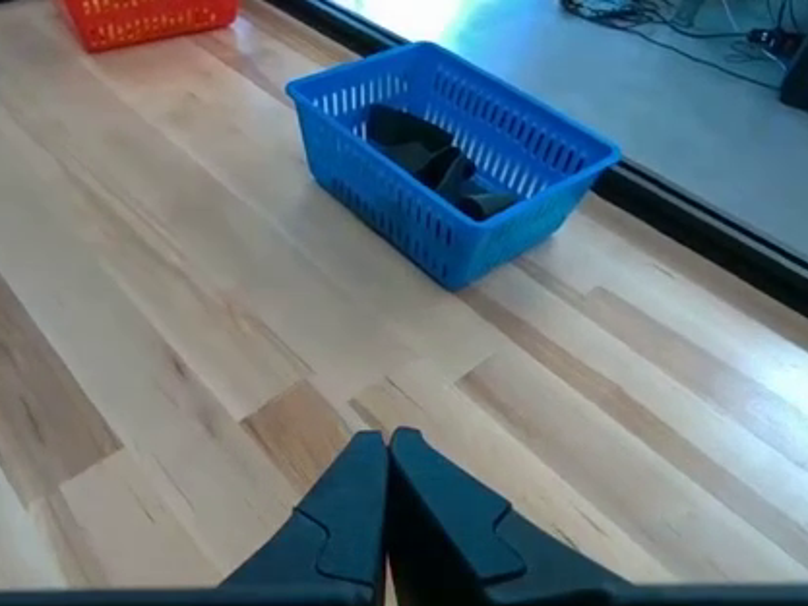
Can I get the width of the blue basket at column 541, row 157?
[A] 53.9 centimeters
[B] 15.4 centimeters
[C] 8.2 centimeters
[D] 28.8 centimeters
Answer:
B
